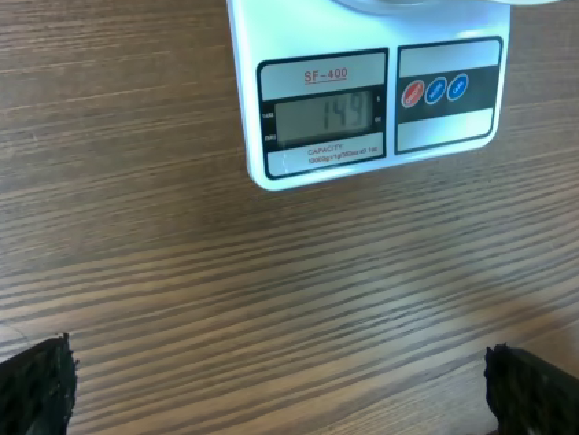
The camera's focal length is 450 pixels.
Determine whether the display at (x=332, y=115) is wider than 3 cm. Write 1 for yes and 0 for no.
0
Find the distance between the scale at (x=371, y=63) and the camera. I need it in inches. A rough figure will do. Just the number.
8
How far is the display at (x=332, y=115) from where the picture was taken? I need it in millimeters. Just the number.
216
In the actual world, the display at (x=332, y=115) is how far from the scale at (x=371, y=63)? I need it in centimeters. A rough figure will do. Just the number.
3
